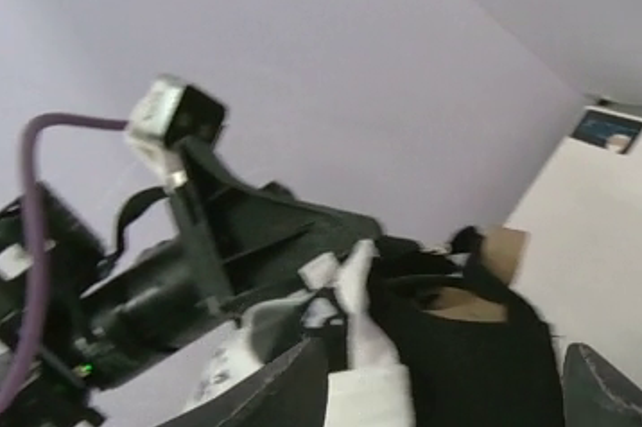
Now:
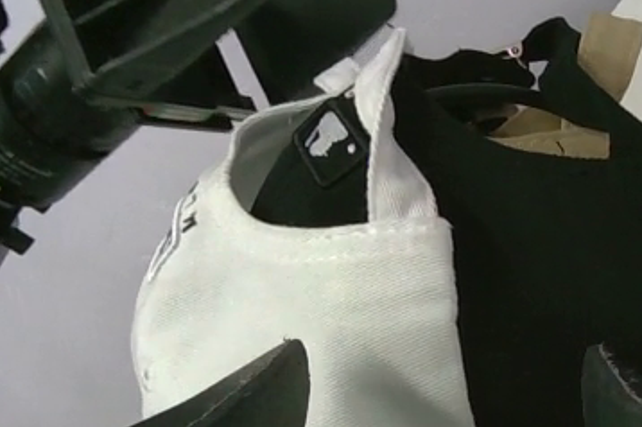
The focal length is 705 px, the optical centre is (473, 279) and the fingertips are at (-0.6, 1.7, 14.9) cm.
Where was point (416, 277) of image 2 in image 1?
[385, 402]
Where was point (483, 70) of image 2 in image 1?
[422, 264]
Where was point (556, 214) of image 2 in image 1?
[475, 359]
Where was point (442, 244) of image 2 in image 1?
[402, 381]
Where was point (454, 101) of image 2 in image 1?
[403, 287]
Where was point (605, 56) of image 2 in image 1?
[501, 253]
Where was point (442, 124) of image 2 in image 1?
[396, 303]
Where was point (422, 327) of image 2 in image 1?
out of view
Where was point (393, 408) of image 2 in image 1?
out of view
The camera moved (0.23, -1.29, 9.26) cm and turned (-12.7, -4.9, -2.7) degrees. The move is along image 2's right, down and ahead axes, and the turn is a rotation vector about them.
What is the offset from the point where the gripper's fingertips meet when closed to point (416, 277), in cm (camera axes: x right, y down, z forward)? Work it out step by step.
In image 1: (385, 402)
Lens distortion: small
Corrected for the turn = (385, 402) rotated by (12.7, 4.9, 2.7) degrees = (445, 241)
Disparity in y = 241 - 277 = -36 px
Pixels from centre = 241 - 279 = -38 px
Depth = (focal length * move down - pixels from centre * move ahead) / disparity = (705 * (-1.29) - (-38) * 9.26) / (-36) = (-909.45 - (-351.88)) / (-36) = -557.57 / (-36) = 15.5 cm
Right of the camera = (x - centre x) * depth / focal length = (416 - 473) * 15.5 / 705 = -1.3 cm
Down from the camera = (y - centre y) * depth / focal length = (277 - 279) * 15.5 / 705 = 0.0 cm
From the fingertips = (right, down, depth) - fingertips = (-1.3, 0.0, 15.5) - (-0.6, 1.7, 14.9) = (-0.7, -1.7, 0.6) cm
Between the fingers? no
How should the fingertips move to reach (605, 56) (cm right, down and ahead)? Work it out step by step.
In image 1: (501, 253)
Lens distortion: small
Corrected for the turn = (501, 253) rotated by (12.7, 4.9, 2.7) degrees = (569, 95)
Disparity in y = 95 - 56 = 39 px
Pixels from centre = 95 - 279 = -184 px
Depth = (focal length * move down - pixels from centre * move ahead) / disparity = (705 * (-1.29) - (-184) * 9.26) / 39 = (-909.45 - (-1703.84)) / 39 = 794.39 / 39 = 20.4 cm
Right of the camera = (x - centre x) * depth / focal length = (605 - 473) * 20.4 / 705 = 3.8 cm
Down from the camera = (y - centre y) * depth / focal length = (56 - 279) * 20.4 / 705 = -6.5 cm
From the fingertips = (right, down, depth) - fingertips = (3.8, -6.5, 20.4) - (-0.6, 1.7, 14.9) = (4.4, -8.2, 5.5) cm
Between the fingers? no
